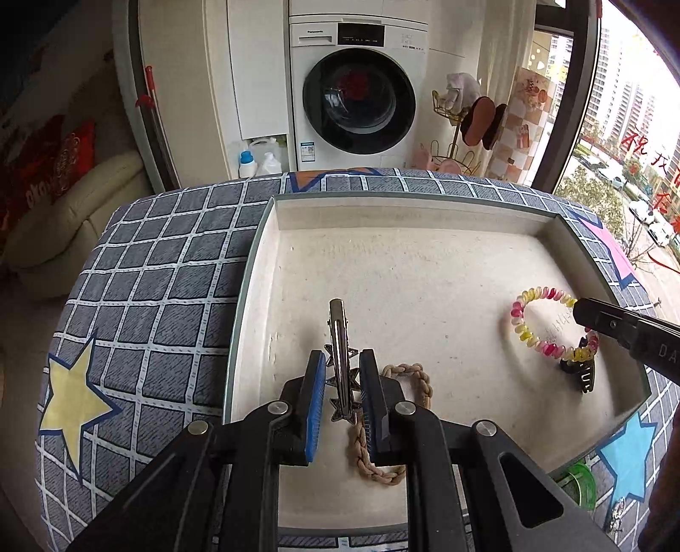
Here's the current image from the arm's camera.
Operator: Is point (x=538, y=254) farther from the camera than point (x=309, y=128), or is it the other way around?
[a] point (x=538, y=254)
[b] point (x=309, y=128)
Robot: [b]
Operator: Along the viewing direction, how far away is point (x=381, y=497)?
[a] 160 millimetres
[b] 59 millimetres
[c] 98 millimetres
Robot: [c]
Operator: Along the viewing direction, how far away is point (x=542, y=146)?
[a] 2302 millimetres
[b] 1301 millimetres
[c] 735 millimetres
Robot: [c]
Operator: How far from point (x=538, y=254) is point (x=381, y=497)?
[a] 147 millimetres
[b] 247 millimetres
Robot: [b]
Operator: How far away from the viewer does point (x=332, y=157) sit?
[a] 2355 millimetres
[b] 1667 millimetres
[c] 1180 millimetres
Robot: [c]
